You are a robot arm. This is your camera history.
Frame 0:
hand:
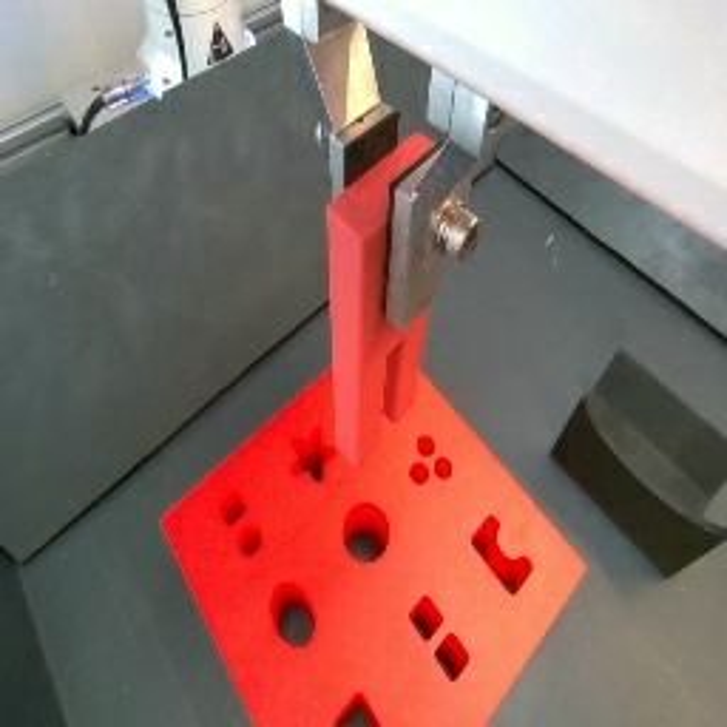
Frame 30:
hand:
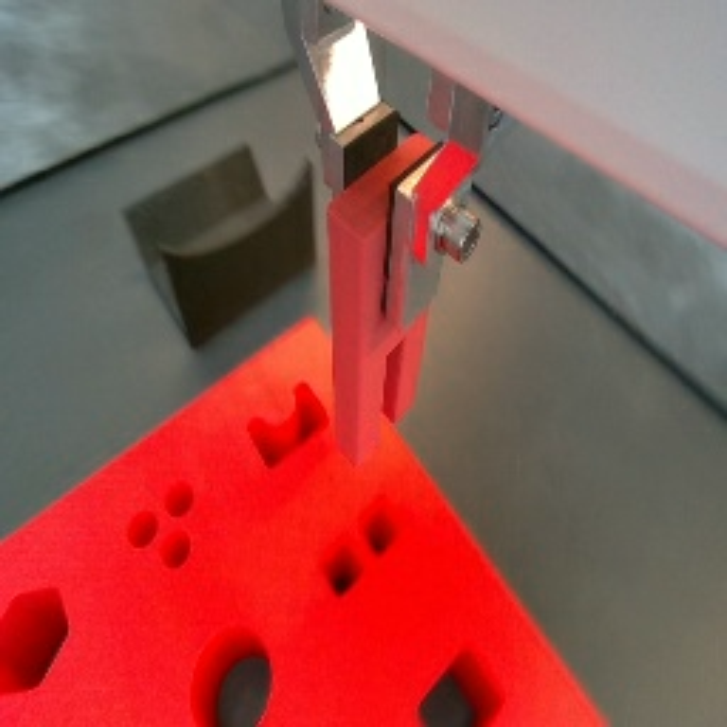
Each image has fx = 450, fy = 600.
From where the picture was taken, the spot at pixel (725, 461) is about 311 mm away.
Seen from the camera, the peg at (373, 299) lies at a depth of 132 mm.
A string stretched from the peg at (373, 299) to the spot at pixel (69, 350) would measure 300 mm.
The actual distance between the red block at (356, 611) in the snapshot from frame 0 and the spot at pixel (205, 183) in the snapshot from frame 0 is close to 304 mm.
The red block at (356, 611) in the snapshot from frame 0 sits 311 mm from the camera.
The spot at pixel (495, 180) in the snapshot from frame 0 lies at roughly 603 mm from the camera.
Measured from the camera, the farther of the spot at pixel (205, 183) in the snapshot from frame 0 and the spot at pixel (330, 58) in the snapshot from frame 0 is the spot at pixel (205, 183) in the snapshot from frame 0.
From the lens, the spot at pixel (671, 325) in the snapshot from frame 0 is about 491 mm away.
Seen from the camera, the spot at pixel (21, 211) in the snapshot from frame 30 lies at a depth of 405 mm.
